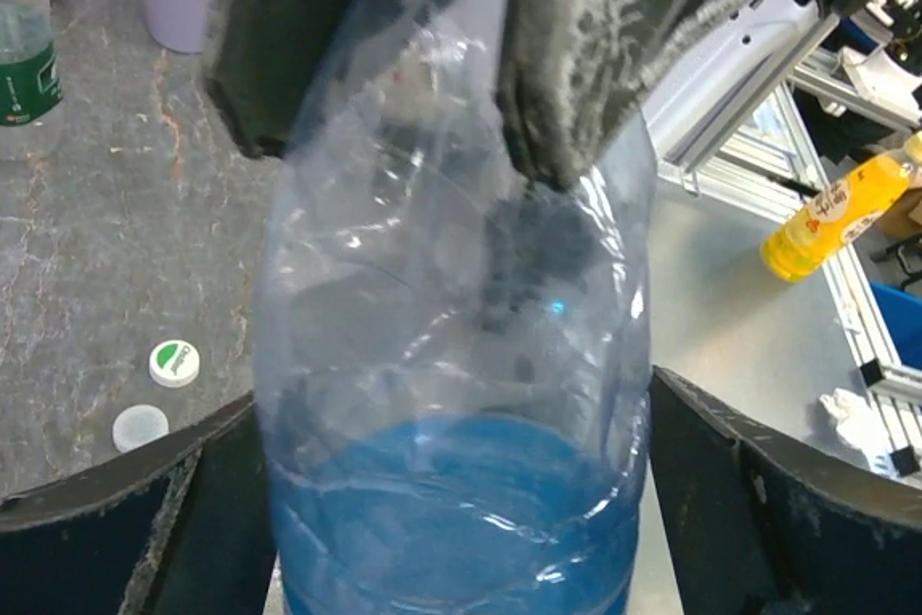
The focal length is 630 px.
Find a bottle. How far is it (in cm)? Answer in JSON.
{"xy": [844, 211], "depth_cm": 71.2}
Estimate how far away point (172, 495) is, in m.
0.08
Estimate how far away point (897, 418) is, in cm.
73.3
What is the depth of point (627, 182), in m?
0.09
